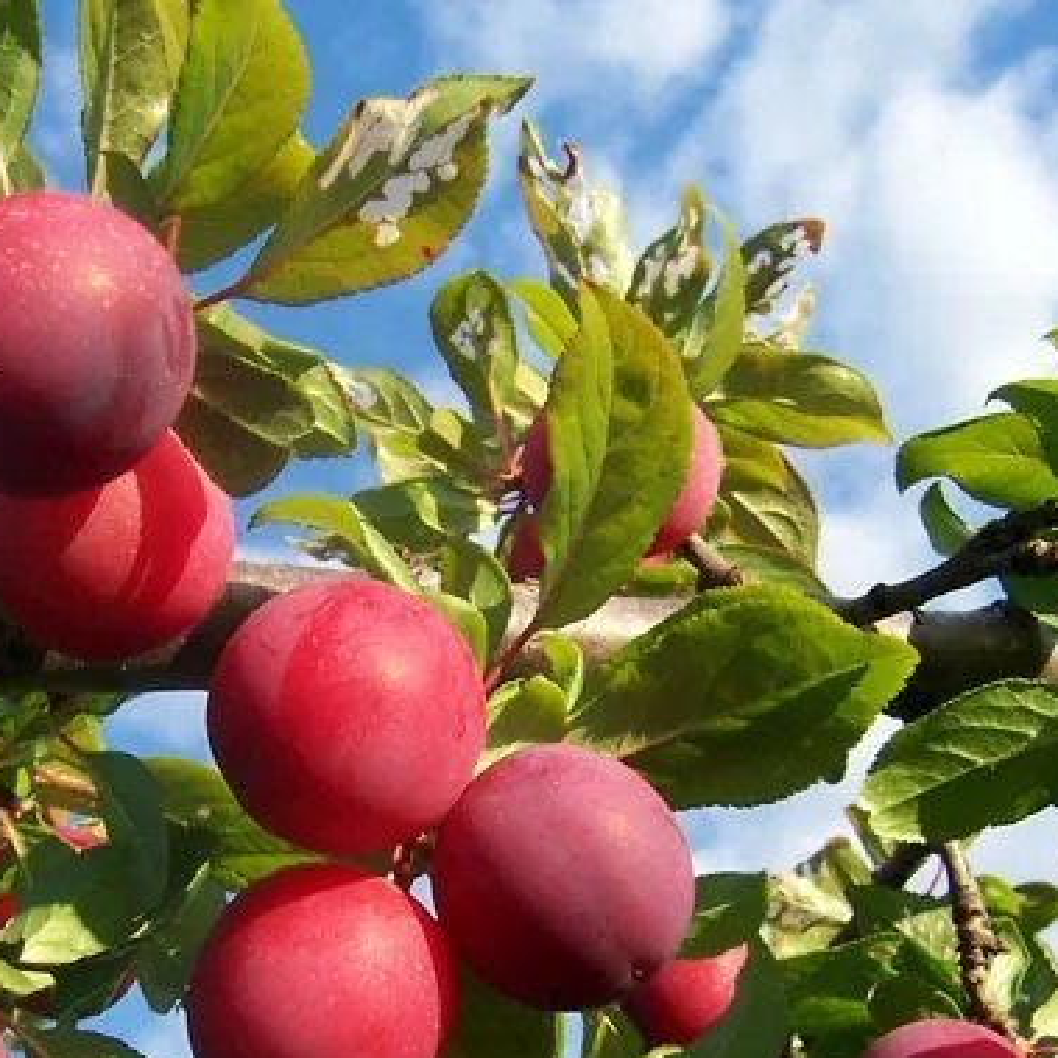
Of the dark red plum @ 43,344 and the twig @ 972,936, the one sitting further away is the twig.
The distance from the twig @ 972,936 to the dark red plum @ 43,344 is 0.259 metres.
